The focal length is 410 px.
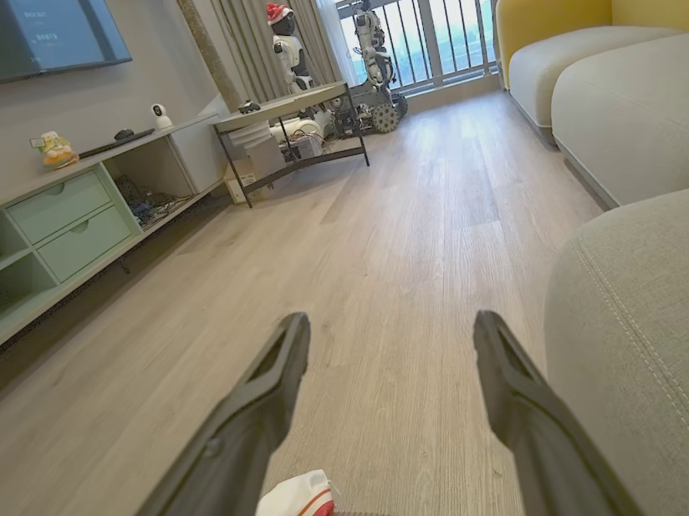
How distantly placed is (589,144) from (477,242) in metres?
0.399

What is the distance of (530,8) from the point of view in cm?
233.3

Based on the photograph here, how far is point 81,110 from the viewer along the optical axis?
2183 mm

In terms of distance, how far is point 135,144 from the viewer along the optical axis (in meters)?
1.963

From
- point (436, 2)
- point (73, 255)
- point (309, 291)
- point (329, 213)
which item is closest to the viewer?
point (309, 291)

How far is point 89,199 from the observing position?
5.408 feet

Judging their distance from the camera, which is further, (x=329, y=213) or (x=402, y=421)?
(x=329, y=213)

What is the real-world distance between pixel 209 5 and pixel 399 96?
1661 mm

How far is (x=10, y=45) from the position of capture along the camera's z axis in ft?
6.144

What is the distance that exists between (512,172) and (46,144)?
6.221 ft

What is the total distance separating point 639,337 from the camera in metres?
0.285

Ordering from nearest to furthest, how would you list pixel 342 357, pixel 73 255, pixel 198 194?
pixel 342 357, pixel 73 255, pixel 198 194

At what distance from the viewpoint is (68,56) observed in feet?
6.933

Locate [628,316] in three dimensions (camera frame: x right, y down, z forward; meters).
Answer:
(0.226, 0.047, 0.307)

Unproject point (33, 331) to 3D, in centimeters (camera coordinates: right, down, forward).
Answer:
(-125.3, 29.7, 178.4)

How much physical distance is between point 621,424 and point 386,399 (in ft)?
1.815

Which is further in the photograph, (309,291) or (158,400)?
(309,291)

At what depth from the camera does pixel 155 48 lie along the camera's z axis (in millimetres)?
2766

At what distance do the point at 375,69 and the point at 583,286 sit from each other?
305.3 cm

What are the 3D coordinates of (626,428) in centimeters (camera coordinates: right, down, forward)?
(19.0, 11.6, 25.9)

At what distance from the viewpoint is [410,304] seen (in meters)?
1.039

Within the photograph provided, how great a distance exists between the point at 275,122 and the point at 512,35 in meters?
1.549

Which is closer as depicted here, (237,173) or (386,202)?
(386,202)
